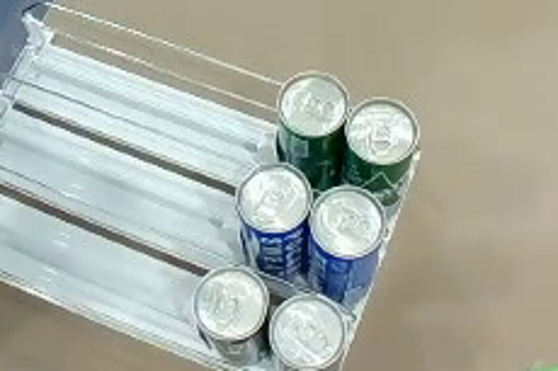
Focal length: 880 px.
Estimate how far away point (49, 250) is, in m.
0.716
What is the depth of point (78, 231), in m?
0.724
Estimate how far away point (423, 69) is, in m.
0.793
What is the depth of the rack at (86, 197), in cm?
78.9
